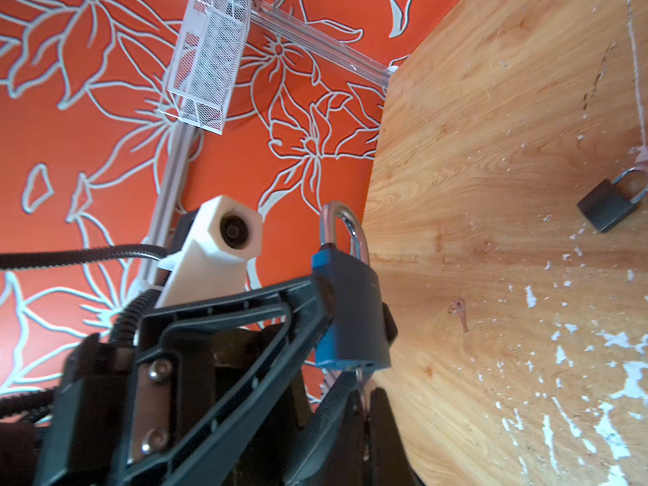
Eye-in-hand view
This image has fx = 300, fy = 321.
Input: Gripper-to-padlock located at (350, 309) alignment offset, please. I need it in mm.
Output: Move 5 mm to the left and 24 mm up to align with the padlock located at (350, 309).
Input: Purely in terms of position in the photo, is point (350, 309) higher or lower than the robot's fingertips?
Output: Point (350, 309) is higher in the photo.
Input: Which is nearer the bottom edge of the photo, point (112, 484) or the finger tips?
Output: Point (112, 484) is closer to the bottom edge than the finger tips.
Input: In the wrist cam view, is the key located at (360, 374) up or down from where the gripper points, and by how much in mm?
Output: A correction of 4 mm up.
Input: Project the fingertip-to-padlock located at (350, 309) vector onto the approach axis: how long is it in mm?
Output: I'd say 14 mm.
